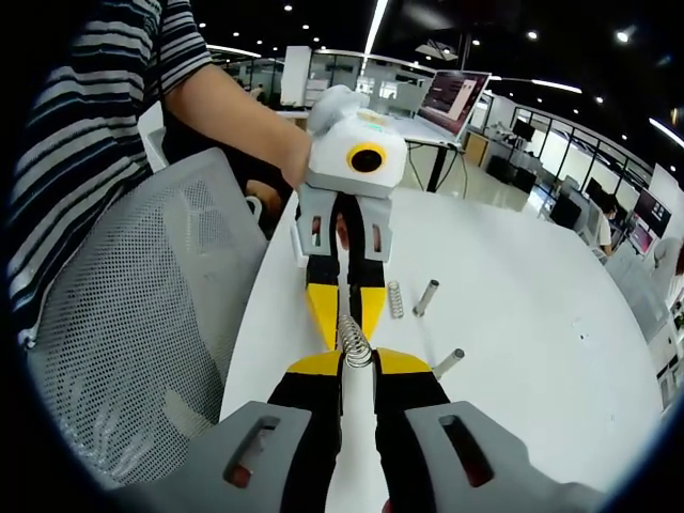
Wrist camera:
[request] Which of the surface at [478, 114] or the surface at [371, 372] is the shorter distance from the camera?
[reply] The surface at [371, 372]
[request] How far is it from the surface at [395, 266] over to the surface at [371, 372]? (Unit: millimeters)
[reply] 175 mm
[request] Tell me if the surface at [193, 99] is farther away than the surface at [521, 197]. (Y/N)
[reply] N
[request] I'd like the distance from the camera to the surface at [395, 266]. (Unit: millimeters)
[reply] 345 mm
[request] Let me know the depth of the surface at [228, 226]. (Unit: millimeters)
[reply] 271 mm
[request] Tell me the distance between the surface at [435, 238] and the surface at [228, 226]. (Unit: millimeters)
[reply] 363 mm
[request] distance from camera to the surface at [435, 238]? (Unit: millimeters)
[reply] 422 mm
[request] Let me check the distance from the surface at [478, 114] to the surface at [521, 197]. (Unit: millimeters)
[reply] 2438 mm
